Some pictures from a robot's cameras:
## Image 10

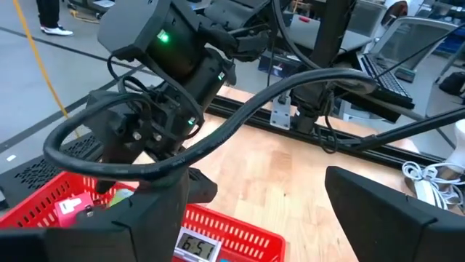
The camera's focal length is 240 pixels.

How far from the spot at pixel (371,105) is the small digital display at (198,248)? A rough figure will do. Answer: approximately 70 cm
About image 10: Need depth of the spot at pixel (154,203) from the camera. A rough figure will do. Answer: approximately 7 cm
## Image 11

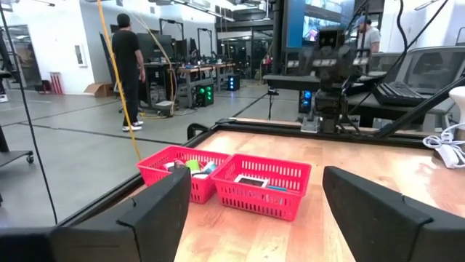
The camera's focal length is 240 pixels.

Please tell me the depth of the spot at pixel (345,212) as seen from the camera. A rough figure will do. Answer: approximately 9 cm
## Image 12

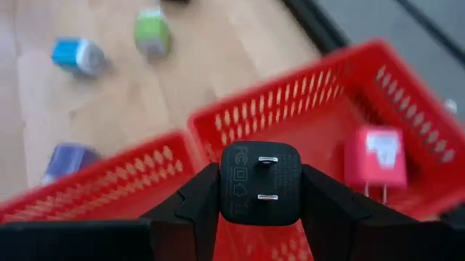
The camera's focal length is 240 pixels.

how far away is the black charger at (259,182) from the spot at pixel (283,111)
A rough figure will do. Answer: approximately 11 cm
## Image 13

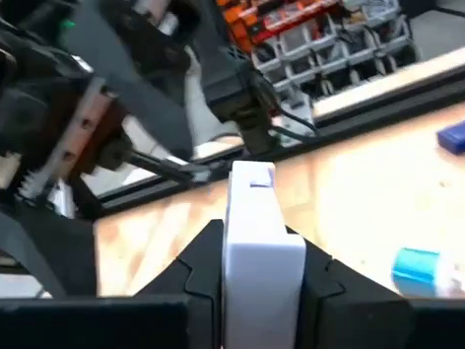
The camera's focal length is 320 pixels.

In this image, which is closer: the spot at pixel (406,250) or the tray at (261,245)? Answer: the tray at (261,245)
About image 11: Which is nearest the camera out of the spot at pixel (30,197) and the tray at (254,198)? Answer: the tray at (254,198)
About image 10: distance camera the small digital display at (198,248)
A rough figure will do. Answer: approximately 31 cm
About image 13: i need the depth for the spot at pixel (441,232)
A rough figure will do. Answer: approximately 26 cm
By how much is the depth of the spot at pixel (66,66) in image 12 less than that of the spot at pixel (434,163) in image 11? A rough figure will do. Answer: 33 cm
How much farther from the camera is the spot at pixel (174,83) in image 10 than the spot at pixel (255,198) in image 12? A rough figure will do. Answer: 12 cm
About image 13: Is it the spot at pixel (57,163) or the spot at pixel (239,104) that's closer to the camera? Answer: the spot at pixel (57,163)
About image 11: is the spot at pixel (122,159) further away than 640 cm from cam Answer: no
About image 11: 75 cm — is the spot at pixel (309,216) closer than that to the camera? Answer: yes
